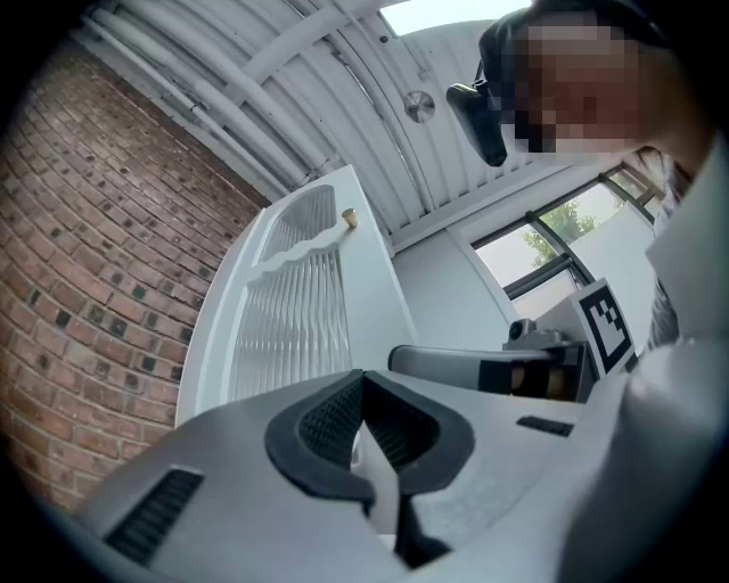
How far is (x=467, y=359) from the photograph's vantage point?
0.283ft

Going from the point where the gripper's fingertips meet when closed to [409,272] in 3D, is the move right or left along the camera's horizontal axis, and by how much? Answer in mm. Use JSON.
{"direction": "right", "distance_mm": 470}

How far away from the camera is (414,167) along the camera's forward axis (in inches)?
54.59

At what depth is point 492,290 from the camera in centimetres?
123.2

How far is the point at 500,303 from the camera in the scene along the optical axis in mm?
1153

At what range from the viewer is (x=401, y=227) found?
1.96 metres

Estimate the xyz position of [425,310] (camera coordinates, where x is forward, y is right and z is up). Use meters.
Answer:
(1.486, 0.550, -0.189)

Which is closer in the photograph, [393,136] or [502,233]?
[393,136]

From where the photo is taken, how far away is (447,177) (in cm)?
148.9

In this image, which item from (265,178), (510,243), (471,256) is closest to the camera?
(265,178)

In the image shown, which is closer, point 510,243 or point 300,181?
point 300,181

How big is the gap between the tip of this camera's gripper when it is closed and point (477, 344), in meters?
1.37

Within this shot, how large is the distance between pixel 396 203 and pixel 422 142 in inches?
25.41

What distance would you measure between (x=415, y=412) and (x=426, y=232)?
1.97 metres

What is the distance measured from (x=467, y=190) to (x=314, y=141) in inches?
65.60

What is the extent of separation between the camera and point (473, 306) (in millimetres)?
1270

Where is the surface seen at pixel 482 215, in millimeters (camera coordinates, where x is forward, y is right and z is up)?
(1566, 1281, 799)

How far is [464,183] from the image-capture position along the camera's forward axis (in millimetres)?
1567

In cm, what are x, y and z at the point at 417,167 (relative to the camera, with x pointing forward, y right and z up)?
(138.7, 50.2, 114.8)

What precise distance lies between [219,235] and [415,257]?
5.602 ft

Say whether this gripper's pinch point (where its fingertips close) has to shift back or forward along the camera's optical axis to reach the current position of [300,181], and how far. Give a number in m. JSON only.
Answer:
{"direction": "forward", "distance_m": 0.853}

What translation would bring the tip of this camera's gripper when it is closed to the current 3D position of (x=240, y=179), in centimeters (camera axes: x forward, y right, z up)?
(75.5, -81.1, 77.2)

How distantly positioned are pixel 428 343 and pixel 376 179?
154.5cm

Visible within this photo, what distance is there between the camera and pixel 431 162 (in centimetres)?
136.1

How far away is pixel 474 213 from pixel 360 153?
4.432 ft

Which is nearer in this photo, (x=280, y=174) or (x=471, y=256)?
(x=280, y=174)

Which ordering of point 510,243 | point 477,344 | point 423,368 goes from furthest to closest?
point 510,243 > point 477,344 > point 423,368
